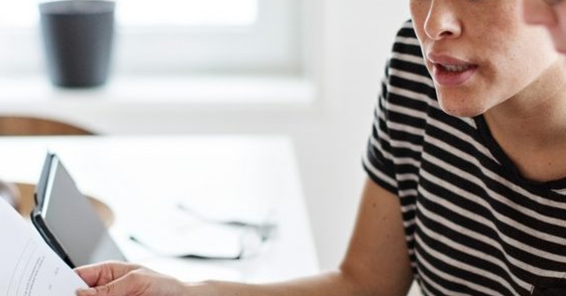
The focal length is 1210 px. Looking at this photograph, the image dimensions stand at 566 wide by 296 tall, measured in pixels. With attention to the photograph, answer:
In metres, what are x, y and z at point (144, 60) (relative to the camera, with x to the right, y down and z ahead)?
(-0.34, -0.22, 2.98)

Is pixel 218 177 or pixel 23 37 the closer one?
pixel 218 177

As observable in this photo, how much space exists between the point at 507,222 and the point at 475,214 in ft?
0.19

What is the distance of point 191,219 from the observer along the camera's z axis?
1.83m

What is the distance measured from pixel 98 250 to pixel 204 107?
1.32 metres

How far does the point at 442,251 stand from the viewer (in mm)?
1487

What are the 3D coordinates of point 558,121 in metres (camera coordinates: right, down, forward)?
(0.30, -0.03, 1.34)

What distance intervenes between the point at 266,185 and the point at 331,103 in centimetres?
74

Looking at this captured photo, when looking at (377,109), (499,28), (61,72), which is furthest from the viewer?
(61,72)

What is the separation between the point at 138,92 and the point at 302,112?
1.28 feet

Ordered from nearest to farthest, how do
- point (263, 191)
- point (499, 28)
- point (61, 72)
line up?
point (499, 28) < point (263, 191) < point (61, 72)

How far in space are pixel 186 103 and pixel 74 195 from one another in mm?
1321

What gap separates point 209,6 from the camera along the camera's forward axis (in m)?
2.99

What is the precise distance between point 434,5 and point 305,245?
0.55 meters

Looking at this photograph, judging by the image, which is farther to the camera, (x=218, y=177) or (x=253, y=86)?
(x=253, y=86)

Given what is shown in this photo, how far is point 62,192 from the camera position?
4.53ft

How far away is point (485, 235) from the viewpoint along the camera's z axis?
1439 millimetres

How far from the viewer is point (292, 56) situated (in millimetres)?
2994

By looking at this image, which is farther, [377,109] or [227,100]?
[227,100]

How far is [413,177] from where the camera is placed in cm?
154

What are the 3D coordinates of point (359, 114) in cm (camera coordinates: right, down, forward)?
(17, -8, 275)

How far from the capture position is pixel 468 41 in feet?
4.13

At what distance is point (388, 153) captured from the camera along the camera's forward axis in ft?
5.16
